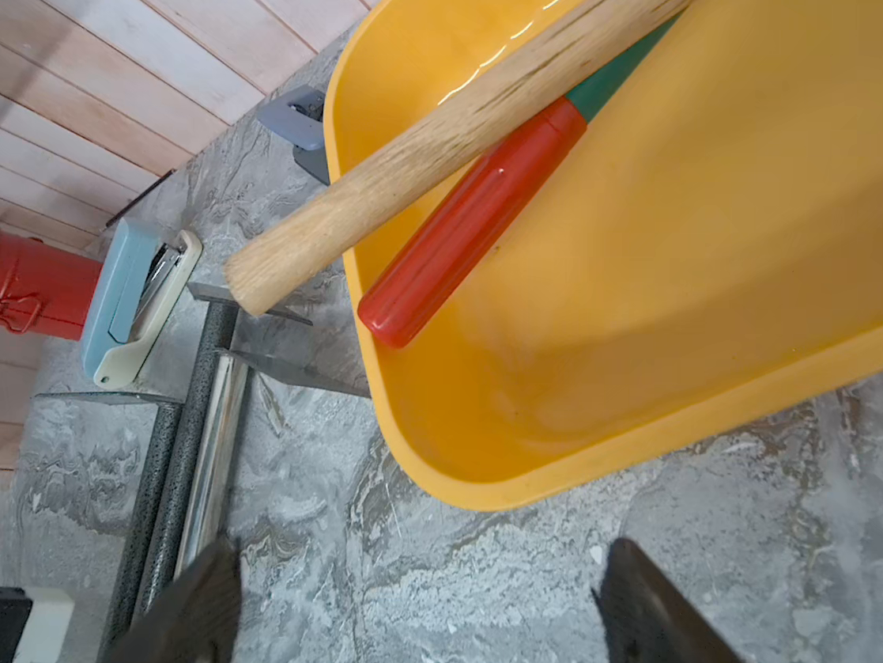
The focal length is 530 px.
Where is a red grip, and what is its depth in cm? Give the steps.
Pixel: (476, 212)
Edge pixels: (373, 335), (569, 101)
Apparent span = sqrt((569 - 373)^2 + (335 - 101)^2) = 305 px
Actual span: about 11.2 cm
Distance = focal length * actual span / apparent span = 530 * 11.2 / 305 = 19.5 cm
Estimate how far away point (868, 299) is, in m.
0.177
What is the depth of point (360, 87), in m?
0.302
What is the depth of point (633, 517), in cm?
20.5
